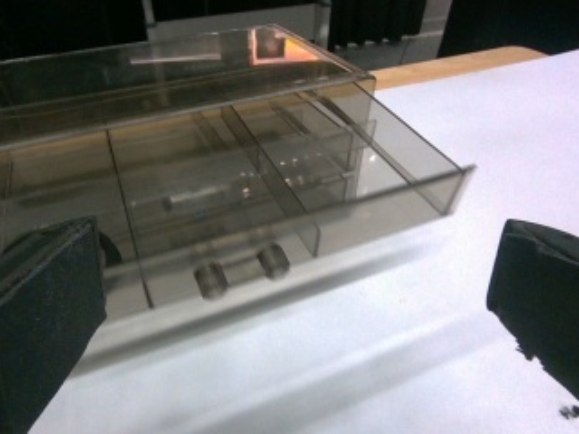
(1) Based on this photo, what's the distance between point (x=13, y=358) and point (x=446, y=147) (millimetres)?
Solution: 386 mm
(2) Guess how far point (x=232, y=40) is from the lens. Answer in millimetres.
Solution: 306 mm
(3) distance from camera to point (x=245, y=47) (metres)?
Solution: 0.306 m
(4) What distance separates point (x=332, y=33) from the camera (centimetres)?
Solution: 229.9 cm
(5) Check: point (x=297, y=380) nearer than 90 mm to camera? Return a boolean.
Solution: False
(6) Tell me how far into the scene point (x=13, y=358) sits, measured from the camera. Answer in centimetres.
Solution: 5.7 cm
